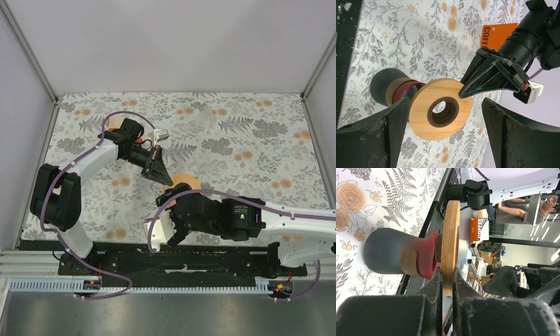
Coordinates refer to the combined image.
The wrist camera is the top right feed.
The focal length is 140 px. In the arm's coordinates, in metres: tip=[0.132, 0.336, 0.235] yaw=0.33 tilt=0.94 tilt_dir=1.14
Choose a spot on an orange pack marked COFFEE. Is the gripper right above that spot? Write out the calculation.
Orange pack marked COFFEE: pixel (498, 35)
Going straight down, the gripper lands at: (380, 74)
Gap right in the image ~ 0.388 m
Gap up in the image ~ 0.096 m
Image right, in the arm's axes = (cos(yaw), sin(yaw)) = (cos(0.33), sin(0.33)) = (0.946, 0.324)
Image up, in the arm's axes = (-sin(yaw), cos(yaw)) = (-0.324, 0.946)
Move = gap right * image right + gap up * image up = 0.388 * (0.946, 0.324) + 0.096 * (-0.324, 0.946) = (0.336, 0.217) m
Goal = tip + move = (0.132, 0.336) + (0.336, 0.217) = (0.468, 0.553) m
Length of the move = sqrt(0.336**2 + 0.217**2) = 0.400 m
Lined up (within 0.02 m)? 0.400 >= 0.02, so no
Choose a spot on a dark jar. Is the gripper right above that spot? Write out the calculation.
Dark jar: pixel (383, 84)
Going straight down, the gripper lands at: (380, 74)
Gap right in the image ~ -0.004 m
Gap up in the image ~ -0.015 m
Image right, in the arm's axes = (cos(yaw), sin(yaw)) = (cos(0.33), sin(0.33)) = (0.946, 0.324)
Image up, in the arm's axes = (-sin(yaw), cos(yaw)) = (-0.324, 0.946)
Move = gap right * image right + gap up * image up = -0.004 * (0.946, 0.324) + (-0.015) * (-0.324, 0.946) = (0.001, -0.015) m
Goal = tip + move = (0.132, 0.336) + (0.001, -0.015) = (0.133, 0.321) m
Length of the move = sqrt(0.001**2 + (-0.015)**2) = 0.015 m
Lined up (within 0.02 m)? 0.015 < 0.02, so yes
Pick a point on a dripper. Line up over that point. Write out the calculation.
Dripper: pixel (423, 115)
Going straight down, the gripper lands at: (380, 74)
Gap right in the image ~ 0.011 m
Gap up in the image ~ -0.046 m
Image right, in the arm's axes = (cos(yaw), sin(yaw)) = (cos(0.33), sin(0.33)) = (0.946, 0.324)
Image up, in the arm's axes = (-sin(yaw), cos(yaw)) = (-0.324, 0.946)
Move = gap right * image right + gap up * image up = 0.011 * (0.946, 0.324) + (-0.046) * (-0.324, 0.946) = (0.025, -0.040) m
Goal = tip + move = (0.132, 0.336) + (0.025, -0.040) = (0.157, 0.296) m
Length of the move = sqrt(0.025**2 + (-0.040)**2) = 0.047 m
Lined up to begin with (within 0.02 m)? 0.047 >= 0.02, so no
